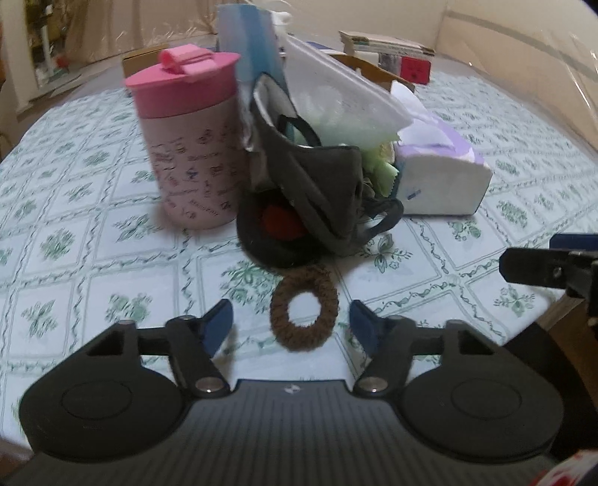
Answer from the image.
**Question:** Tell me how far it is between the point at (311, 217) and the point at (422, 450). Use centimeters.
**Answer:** 13.9 cm

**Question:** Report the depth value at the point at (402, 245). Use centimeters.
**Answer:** 22.2 cm

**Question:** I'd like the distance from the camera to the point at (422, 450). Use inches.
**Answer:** 1.4 in

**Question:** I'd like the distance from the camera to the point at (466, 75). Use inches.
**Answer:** 34.5 in

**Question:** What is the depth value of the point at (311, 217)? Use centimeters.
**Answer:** 16.5 cm

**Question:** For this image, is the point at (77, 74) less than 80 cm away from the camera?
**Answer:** No

